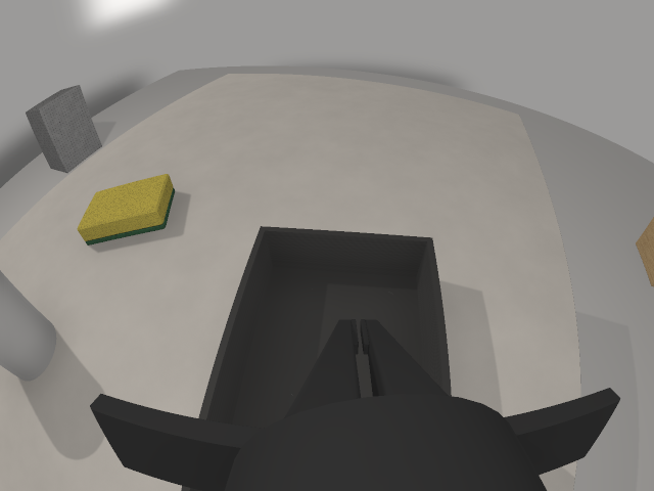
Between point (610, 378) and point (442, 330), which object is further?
point (610, 378)

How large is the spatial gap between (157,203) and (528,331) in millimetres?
371

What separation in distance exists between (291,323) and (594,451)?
148.2 cm

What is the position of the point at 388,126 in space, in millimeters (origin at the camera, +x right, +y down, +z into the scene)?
(98, -188, 454)

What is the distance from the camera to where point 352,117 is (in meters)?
0.479

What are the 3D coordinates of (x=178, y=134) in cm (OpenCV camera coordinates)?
(-25.8, -19.2, 46.6)

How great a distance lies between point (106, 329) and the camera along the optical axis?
0.213m

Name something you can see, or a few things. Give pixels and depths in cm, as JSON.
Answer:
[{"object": "tray", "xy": [307, 309], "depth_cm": 22.9}, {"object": "sponge", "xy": [128, 210], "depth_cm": 28.1}]

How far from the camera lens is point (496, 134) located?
0.454 m

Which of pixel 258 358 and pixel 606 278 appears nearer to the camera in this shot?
pixel 258 358

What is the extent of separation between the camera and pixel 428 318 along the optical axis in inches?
7.63

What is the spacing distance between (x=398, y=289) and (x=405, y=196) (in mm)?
128

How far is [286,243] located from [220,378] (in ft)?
0.379

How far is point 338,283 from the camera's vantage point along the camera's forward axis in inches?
9.64

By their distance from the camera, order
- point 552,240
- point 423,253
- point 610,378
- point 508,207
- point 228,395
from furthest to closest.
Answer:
point 610,378 > point 508,207 > point 552,240 > point 423,253 > point 228,395

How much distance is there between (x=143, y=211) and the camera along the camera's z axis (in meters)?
0.278

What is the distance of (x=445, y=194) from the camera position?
0.330 metres

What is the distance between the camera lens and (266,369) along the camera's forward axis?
0.640ft
